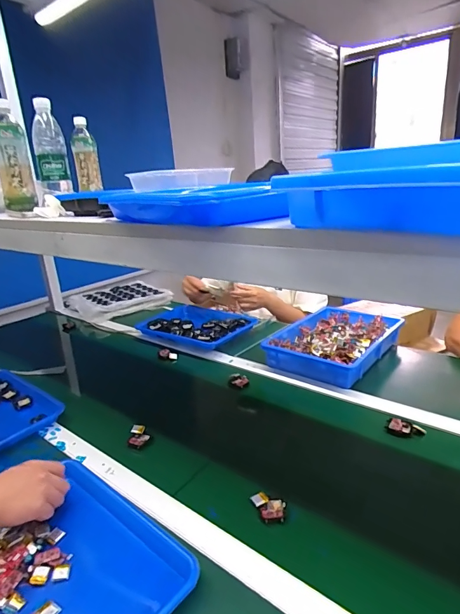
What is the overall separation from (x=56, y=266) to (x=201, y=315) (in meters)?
0.600

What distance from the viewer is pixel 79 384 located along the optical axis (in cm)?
154.3

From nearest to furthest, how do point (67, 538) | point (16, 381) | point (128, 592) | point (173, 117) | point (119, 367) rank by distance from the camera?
point (128, 592) < point (67, 538) < point (16, 381) < point (119, 367) < point (173, 117)

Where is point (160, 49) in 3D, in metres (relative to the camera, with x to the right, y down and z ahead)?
(-0.379, -1.402, 2.108)

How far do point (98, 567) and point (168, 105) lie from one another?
227.6 centimetres

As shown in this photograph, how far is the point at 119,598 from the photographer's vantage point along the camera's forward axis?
1.479 ft

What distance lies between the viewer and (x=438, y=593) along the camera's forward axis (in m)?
0.649

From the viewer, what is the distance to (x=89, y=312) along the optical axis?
4.440ft

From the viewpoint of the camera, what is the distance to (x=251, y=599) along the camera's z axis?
436 mm

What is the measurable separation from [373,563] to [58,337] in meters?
1.275

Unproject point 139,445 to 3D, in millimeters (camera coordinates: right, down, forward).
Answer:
(-166, 253, 707)

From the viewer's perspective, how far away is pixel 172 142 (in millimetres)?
2301

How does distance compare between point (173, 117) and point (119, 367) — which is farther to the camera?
point (173, 117)

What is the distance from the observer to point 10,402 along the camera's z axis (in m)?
0.868

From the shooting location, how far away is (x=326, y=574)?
0.689m

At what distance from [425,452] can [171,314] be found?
834mm

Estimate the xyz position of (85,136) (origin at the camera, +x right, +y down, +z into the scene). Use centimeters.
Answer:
(-35.5, -41.9, 95.0)

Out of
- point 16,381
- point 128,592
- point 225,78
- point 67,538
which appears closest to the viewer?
point 128,592

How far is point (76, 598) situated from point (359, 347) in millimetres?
705

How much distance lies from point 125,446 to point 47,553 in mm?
219

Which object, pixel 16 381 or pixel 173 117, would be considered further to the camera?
pixel 173 117

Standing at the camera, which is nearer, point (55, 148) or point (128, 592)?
point (128, 592)

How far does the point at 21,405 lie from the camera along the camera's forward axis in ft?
2.788
